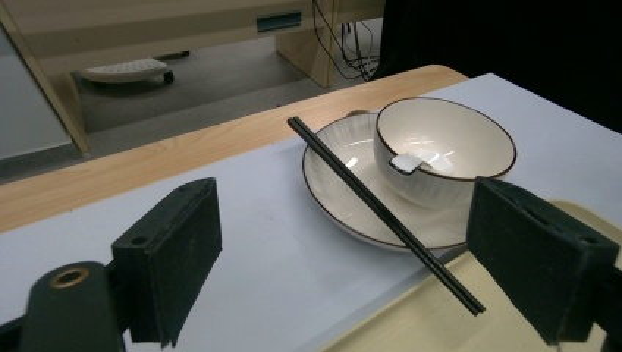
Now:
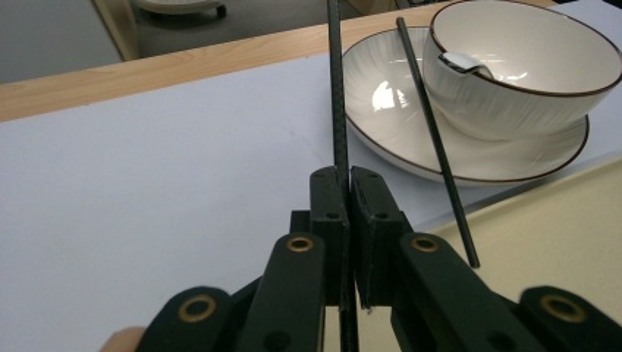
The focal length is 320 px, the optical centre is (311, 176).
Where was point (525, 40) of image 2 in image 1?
[447, 126]
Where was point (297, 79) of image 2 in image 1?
[267, 166]
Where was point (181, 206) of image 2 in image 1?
hidden
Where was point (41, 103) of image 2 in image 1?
[15, 210]
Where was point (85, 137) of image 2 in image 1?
[74, 244]
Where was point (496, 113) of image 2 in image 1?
[436, 194]
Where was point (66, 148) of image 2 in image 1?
[56, 259]
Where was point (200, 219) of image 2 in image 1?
[202, 313]
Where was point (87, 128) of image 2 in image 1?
[74, 235]
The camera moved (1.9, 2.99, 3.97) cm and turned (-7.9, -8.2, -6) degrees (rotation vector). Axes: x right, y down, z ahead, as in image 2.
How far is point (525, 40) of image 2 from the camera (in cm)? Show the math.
In image 1: (447, 126)
Lens distortion: small
With the camera's turn undone = (447, 126) rotated by (7.9, 8.2, 6) degrees = (518, 93)
Parallax in y = 93 - 40 = 53 px
Pixels from centre = 93 - 176 = -83 px
Depth = (focal length * move down - pixels from centre * move ahead) / parallax = (320 * 2.99 - (-83) * 3.97) / 53 = (956.8 - (-329.51)) / 53 = 1286.31 / 53 = 24.3 cm
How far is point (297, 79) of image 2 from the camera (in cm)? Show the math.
In image 1: (267, 166)
Lens distortion: small
With the camera's turn undone = (267, 166) rotated by (7.9, 8.2, 6) degrees = (316, 119)
Parallax in y = 119 - 79 = 40 px
Pixels from centre = 119 - 176 = -57 px
Depth = (focal length * move down - pixels from centre * move ahead) / parallax = (320 * 2.99 - (-57) * 3.97) / 40 = (956.8 - (-226.29)) / 40 = 1183.09 / 40 = 29.6 cm
